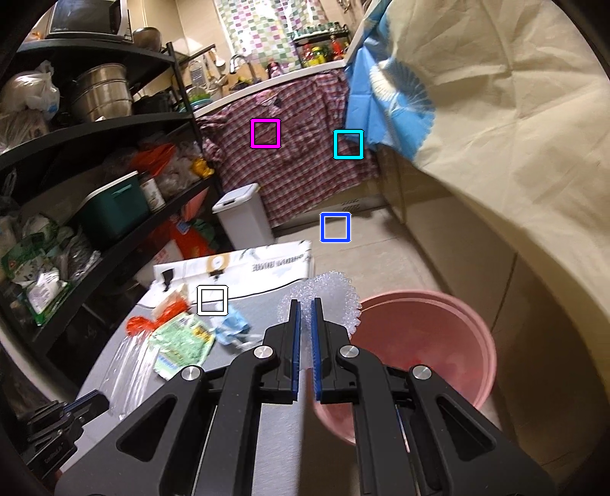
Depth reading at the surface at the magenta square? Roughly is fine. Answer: 1036 mm
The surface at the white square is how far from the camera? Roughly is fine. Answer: 420 mm
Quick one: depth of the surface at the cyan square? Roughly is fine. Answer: 1017 mm
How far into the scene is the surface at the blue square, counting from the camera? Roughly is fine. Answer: 1215 mm
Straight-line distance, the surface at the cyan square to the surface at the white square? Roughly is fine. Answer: 925 mm
